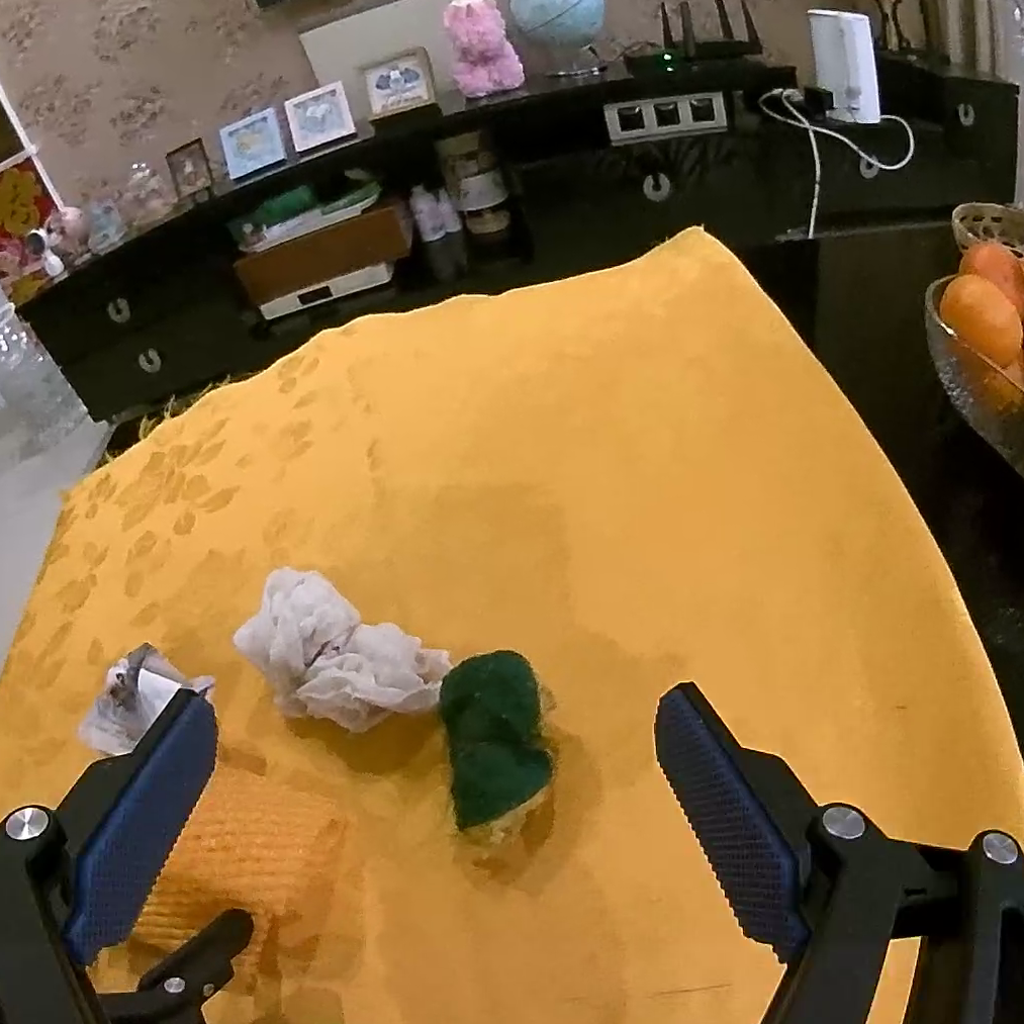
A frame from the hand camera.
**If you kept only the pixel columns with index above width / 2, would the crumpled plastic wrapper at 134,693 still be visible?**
no

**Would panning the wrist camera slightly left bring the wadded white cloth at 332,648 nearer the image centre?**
yes

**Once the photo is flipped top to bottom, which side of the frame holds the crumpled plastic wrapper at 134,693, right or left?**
left

